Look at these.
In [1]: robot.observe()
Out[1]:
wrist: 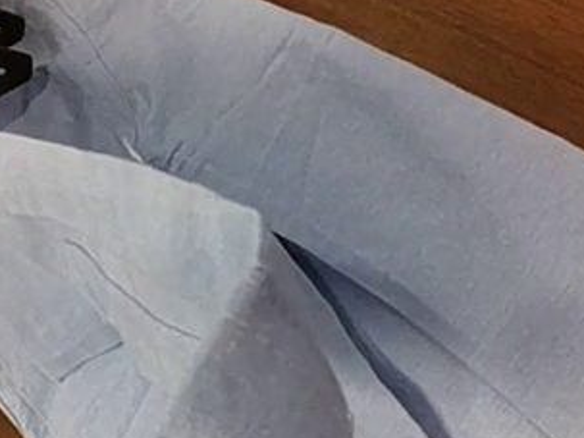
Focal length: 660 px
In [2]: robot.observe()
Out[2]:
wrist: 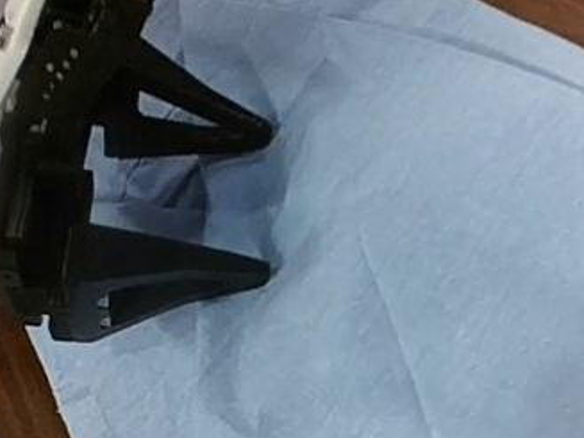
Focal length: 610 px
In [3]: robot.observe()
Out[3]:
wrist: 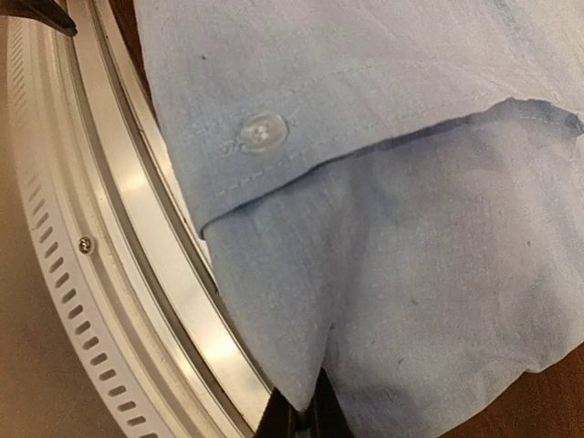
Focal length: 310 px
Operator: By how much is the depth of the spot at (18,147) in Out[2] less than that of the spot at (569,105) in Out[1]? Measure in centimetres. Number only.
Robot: 4.1
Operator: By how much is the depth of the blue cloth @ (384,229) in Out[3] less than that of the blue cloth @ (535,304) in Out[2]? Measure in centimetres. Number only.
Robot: 4.8
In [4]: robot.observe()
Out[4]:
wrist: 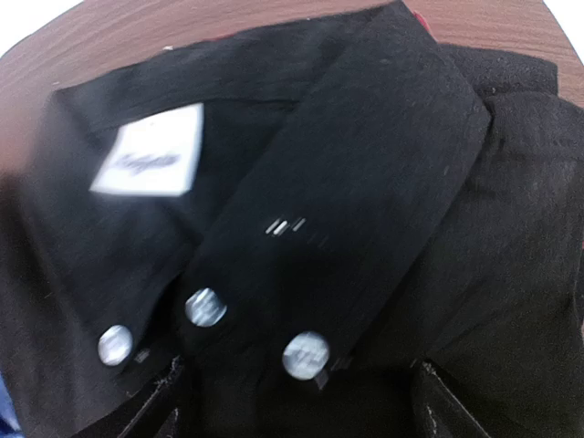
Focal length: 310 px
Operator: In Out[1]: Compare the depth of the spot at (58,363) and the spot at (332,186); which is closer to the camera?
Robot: spot at (332,186)
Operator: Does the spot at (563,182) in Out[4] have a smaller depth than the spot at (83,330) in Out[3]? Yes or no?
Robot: yes
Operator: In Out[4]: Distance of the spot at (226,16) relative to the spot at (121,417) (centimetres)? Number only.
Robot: 24.8
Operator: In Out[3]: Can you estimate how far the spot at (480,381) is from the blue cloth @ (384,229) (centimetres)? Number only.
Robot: 8.0
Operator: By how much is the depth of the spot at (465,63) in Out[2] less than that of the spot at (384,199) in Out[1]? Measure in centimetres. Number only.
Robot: 4.1
